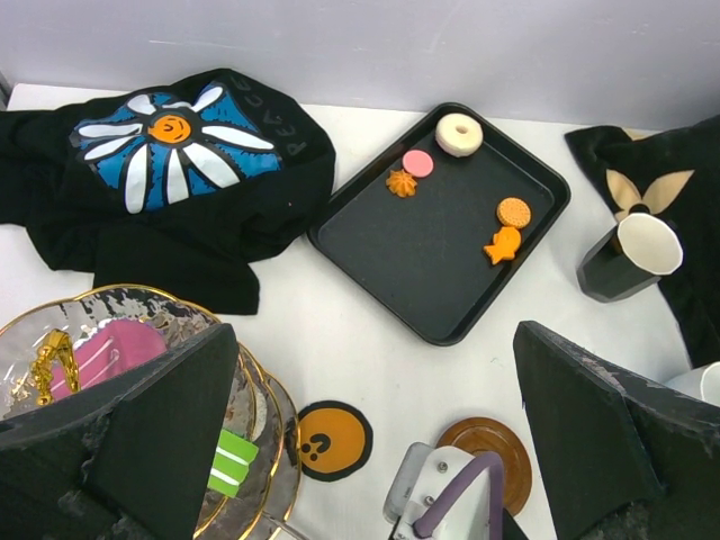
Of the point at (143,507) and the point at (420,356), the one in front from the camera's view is the point at (143,507).
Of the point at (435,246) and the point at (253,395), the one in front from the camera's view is the point at (253,395).
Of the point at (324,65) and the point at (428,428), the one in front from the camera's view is the point at (428,428).
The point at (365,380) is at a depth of 54.8 cm.
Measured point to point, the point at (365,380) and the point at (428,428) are 8.7 cm apart.
